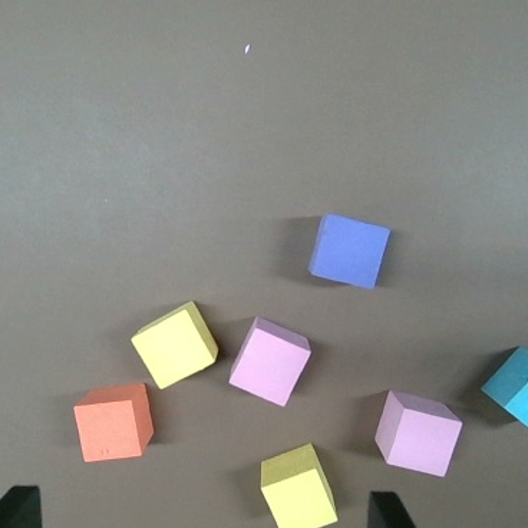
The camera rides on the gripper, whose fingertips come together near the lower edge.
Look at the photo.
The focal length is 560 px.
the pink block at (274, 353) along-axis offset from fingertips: 37.3 cm
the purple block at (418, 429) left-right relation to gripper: right
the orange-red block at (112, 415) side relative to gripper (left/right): left
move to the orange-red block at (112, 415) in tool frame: 11.6 cm to the left, 7.6 cm down, 38.2 cm forward
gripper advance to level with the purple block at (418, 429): 37.1 cm
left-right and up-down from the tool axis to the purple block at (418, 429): 18.4 cm to the right, 8.7 cm down
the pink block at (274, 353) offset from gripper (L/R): 4.3 cm to the right
